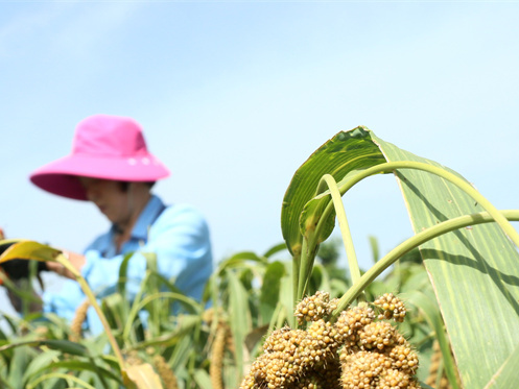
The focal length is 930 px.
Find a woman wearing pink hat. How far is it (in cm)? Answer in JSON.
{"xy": [127, 212], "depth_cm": 240.9}
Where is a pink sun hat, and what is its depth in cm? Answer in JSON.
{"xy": [101, 157], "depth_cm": 237.6}
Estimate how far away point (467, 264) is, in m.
0.46
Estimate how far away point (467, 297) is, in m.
0.44
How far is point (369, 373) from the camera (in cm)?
39.0
